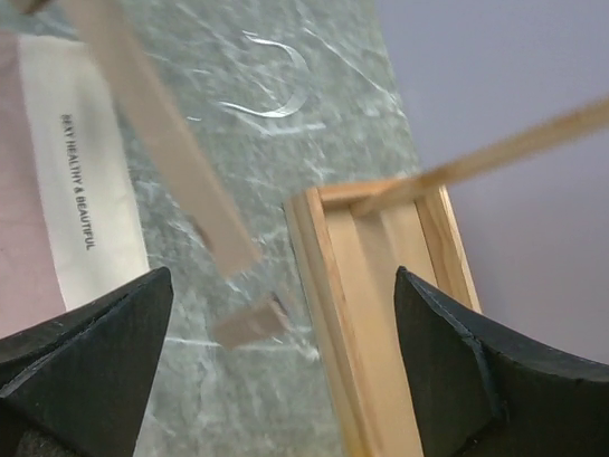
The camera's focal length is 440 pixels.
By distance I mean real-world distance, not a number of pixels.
1. How long would a straight line from the spot at (215, 17) to the spot at (503, 7) be? A rough figure will do.
36 cm.
2. i need the depth for the spot at (415, 428)
A rough figure will do.
54 cm.
3. Depth estimate for the spot at (515, 190), please. A rough figure will do.
57 cm.
4. So how far away from us is the spot at (215, 17) in this picture? A rough figure will do.
52 cm.
5. For the spot at (170, 229) and the spot at (348, 194), which is farther from the camera?
The spot at (348, 194).
